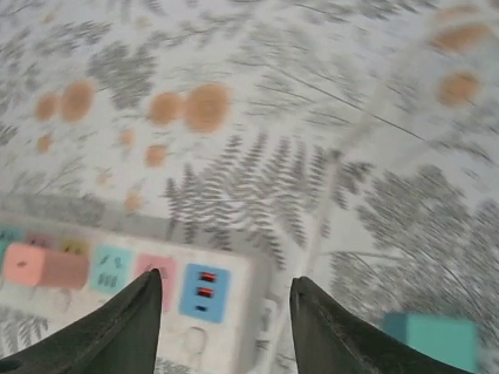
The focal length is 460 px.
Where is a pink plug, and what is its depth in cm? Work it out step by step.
Position in the image: (29, 265)
Endpoints: (4, 260), (87, 277)
Apparent size = sqrt((87 - 4)^2 + (277 - 260)^2) = 85 px
Real size ≈ 6.0 cm
Distance = focal length * real size / apparent size = 460 * 6.0 / 85 = 32.5 cm
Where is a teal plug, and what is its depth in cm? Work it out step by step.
Position in the image: (448, 339)
Endpoints: (384, 318), (477, 349)
Apparent size = sqrt((477 - 384)^2 + (349 - 318)^2) = 98 px
Real size ≈ 5.0 cm
Distance = focal length * real size / apparent size = 460 * 5.0 / 98 = 23.5 cm
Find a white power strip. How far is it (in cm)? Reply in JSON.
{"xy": [213, 289], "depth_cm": 29.5}
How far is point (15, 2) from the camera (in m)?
0.50
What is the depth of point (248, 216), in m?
0.33
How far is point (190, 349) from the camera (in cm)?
29.5
